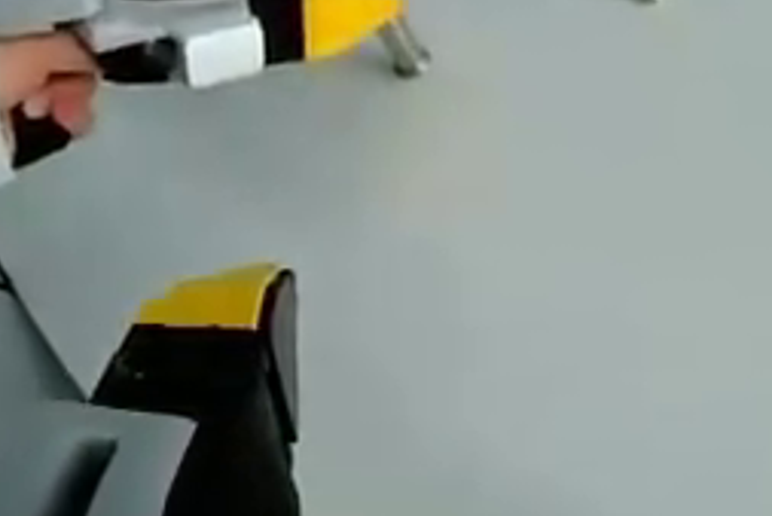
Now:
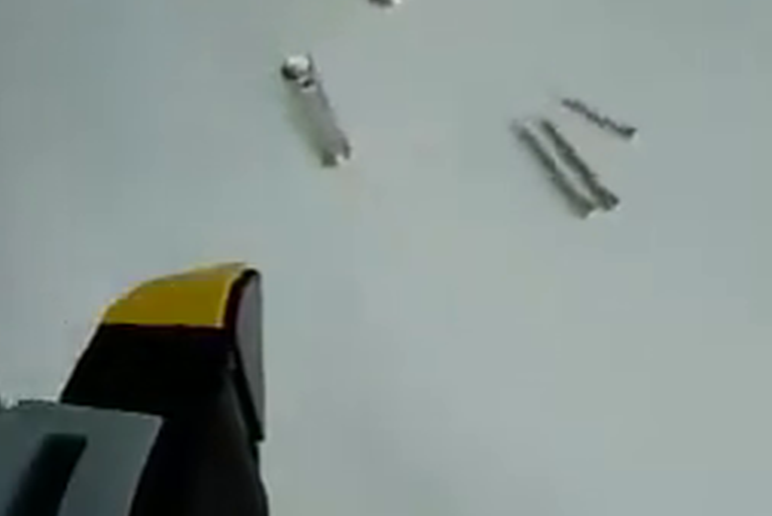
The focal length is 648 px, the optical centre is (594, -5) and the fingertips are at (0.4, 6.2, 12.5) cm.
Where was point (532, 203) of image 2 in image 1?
[605, 13]
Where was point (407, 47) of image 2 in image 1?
out of view
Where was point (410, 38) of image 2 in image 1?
out of view
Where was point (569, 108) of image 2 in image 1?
out of view
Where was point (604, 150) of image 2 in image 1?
out of view
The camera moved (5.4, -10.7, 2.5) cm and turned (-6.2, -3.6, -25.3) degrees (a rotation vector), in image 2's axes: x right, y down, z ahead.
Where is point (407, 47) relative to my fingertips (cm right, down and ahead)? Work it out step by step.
In image 1: out of view, so can't triangulate
Estimated depth ~ 32.4 cm
Right of the camera ~ -9.7 cm
Down from the camera ~ 2.7 cm
Offset = (right, down, depth) - fingertips = (-9.7, 2.7, 32.4) - (0.4, 6.2, 12.5) = (-10.1, -3.5, 19.9) cm
Between the fingers? no
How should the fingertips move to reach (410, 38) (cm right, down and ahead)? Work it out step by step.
In image 1: out of view, so can't triangulate
Estimated depth ~ 32.8 cm
Right of the camera ~ -9.6 cm
Down from the camera ~ 2.2 cm
Offset = (right, down, depth) - fingertips = (-9.6, 2.2, 32.8) - (0.4, 6.2, 12.5) = (-10.0, -4.0, 20.3) cm
Between the fingers? no
